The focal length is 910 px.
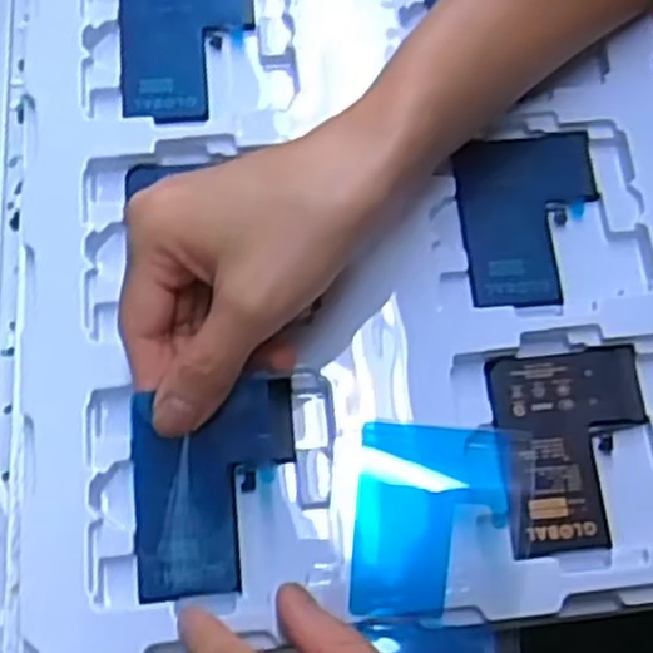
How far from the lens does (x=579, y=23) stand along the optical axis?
0.37 m

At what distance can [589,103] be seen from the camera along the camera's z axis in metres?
0.40

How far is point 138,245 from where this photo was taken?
31.4 cm

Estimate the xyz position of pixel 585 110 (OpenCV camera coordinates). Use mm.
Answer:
(113, -94, 394)

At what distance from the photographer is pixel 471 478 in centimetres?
33.4

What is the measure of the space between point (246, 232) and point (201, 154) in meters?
0.10

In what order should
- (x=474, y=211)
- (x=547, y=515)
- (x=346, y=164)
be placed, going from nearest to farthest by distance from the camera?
1. (x=346, y=164)
2. (x=547, y=515)
3. (x=474, y=211)

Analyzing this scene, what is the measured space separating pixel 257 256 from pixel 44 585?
14.3 centimetres

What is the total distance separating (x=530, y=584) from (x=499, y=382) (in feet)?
0.26

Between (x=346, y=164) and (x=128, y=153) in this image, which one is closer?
(x=346, y=164)

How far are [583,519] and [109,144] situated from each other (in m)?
0.25

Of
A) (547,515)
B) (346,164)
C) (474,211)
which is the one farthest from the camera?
(474,211)

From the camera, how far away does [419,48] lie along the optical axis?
0.33 metres

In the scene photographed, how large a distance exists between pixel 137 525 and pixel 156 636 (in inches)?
1.63

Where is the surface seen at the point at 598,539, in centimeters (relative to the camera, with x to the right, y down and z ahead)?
(10.3, 8.1, 34.2)

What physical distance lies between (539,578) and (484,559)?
0.069 ft

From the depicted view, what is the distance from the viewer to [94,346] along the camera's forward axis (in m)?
0.36

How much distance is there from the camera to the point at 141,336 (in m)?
0.33

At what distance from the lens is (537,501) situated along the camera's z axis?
345 millimetres

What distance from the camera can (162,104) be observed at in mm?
402

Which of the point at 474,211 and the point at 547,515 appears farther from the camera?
the point at 474,211

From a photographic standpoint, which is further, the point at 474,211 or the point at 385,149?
the point at 474,211

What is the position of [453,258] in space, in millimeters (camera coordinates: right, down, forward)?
(53, -28, 377)
